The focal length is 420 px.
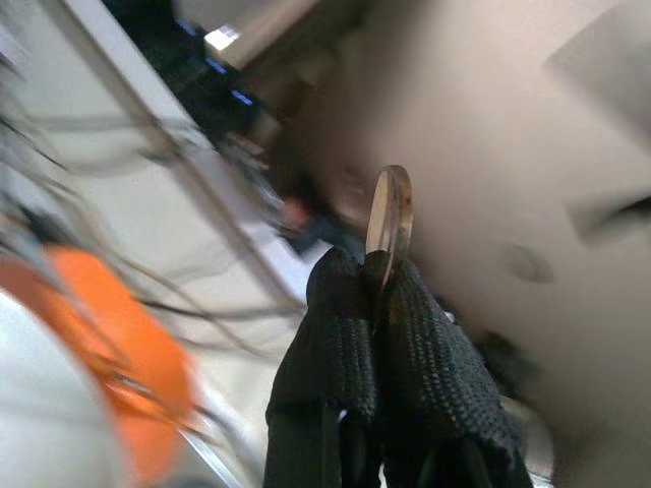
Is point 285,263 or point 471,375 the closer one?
point 471,375

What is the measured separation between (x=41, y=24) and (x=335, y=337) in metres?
0.649

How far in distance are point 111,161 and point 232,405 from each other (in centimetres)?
36.9

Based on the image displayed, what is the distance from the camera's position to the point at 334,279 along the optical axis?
0.082 meters

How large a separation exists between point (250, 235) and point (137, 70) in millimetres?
256

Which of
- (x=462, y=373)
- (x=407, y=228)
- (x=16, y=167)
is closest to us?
(x=462, y=373)

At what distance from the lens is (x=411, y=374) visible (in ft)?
0.200

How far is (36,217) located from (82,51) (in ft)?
0.753

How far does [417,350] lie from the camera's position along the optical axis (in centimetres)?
6.4

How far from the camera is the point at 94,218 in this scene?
1.708ft

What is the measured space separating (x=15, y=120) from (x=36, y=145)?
3.6 cm

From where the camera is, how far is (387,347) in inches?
2.67

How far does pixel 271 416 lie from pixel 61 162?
57.6 centimetres

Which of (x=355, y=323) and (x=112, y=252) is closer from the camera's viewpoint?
(x=355, y=323)

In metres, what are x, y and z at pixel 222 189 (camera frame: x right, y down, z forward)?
(-0.142, -0.082, 0.555)

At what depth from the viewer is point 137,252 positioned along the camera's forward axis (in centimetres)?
54.1

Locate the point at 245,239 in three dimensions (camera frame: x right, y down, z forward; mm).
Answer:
(-115, -15, 578)

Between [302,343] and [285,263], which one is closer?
[302,343]

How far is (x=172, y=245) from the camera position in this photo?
55.4 centimetres

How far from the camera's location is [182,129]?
53.7cm

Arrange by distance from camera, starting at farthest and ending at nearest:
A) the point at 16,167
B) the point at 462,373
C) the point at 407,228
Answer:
the point at 16,167 > the point at 407,228 > the point at 462,373

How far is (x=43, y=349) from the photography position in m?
0.207

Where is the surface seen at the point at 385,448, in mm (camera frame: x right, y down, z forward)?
(8, 29, 61)
